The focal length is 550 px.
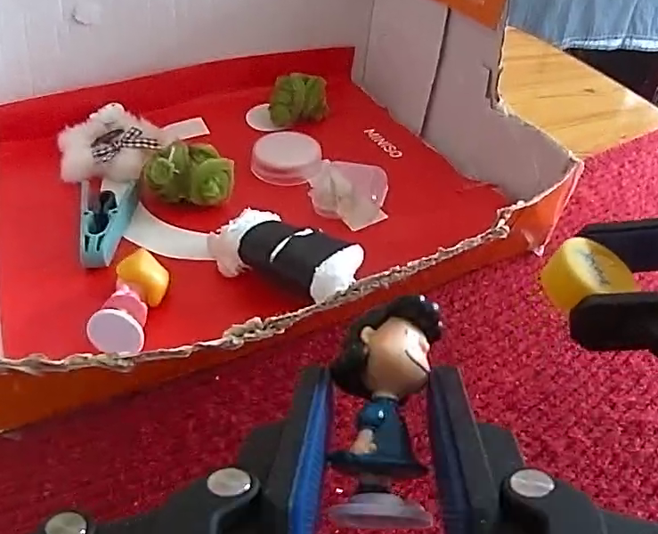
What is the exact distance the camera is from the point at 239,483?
8.0 centimetres

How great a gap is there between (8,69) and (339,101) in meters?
0.231

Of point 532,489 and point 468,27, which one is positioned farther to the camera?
point 468,27

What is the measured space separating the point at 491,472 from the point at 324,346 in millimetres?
143

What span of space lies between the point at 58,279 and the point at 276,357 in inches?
4.52

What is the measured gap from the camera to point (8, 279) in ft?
0.788

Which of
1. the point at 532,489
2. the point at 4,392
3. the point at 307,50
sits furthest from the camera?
the point at 307,50

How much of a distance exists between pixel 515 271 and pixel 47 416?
223 millimetres

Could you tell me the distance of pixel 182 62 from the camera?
346 mm

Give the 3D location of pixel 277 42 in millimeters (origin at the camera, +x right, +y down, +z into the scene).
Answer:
(-39, -160, 368)

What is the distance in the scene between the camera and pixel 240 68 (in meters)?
0.367

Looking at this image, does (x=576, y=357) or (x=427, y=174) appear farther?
(x=427, y=174)

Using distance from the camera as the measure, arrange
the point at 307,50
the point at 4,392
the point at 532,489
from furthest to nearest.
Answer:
the point at 307,50, the point at 4,392, the point at 532,489

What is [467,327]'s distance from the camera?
9.30 inches

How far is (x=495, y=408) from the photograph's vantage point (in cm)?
20.6

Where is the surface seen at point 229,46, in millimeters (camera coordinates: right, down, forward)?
(-72, -153, 357)

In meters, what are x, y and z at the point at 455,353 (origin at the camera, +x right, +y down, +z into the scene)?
(0.053, 0.037, 0.225)

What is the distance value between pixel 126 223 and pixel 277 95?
13.7 centimetres

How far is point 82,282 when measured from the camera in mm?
241

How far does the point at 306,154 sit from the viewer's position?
0.306m

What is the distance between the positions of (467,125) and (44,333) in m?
0.257

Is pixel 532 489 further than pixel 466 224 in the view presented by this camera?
No

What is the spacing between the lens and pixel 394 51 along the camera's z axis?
0.359 m
